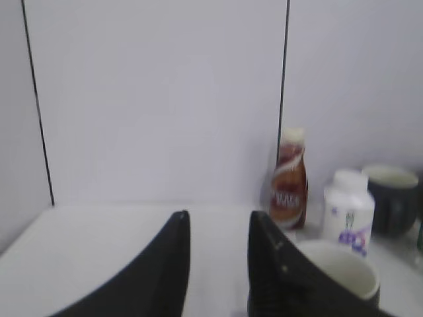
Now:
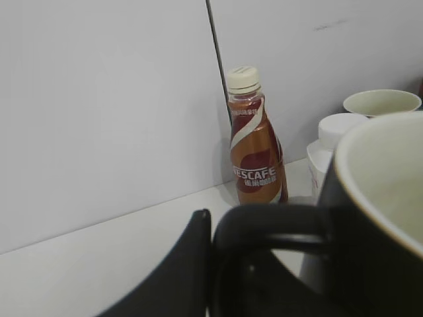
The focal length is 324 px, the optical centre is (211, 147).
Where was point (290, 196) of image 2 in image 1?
[306, 222]
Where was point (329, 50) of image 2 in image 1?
[361, 130]
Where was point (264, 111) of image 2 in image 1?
[302, 158]
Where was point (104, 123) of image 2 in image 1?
[194, 137]
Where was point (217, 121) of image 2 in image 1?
[267, 157]
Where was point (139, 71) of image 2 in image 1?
[227, 111]
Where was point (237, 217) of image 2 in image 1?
on the gripper
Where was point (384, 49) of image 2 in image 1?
[404, 141]
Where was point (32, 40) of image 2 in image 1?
[171, 77]
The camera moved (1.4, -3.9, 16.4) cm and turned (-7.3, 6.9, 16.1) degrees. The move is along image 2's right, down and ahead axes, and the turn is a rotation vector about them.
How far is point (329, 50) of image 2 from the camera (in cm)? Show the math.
Same point in image 1: (361, 130)
Lens distortion: small
Corrected for the turn = (361, 130) rotated by (7.3, -6.9, -16.1) degrees = (303, 55)
Disparity in x = 303 - 329 = -26 px
Pixels from centre = 303 - 211 = 92 px
Depth = (focal length · move right - pixels from centre · move ahead) / disparity = (324 · 1.4 - 92 · 16.4) / (-26) = (453.6 - 1508.8) / (-26) = -1055.2 / (-26) = 40.6 cm
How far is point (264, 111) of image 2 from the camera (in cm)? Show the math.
Same point in image 1: (302, 158)
Lens distortion: small
Corrected for the turn = (302, 158) rotated by (7.3, -6.9, -16.1) degrees = (256, 97)
Disparity in y = 97 - 111 = -14 px
Pixels from centre = 97 - 147 = -50 px
Depth = (focal length · move down - pixels from centre · move ahead) / disparity = (324 · (-3.9) - (-50) · 16.4) / (-14) = (-1263.6 - (-820)) / (-14) = -443.6 / (-14) = 31.7 cm
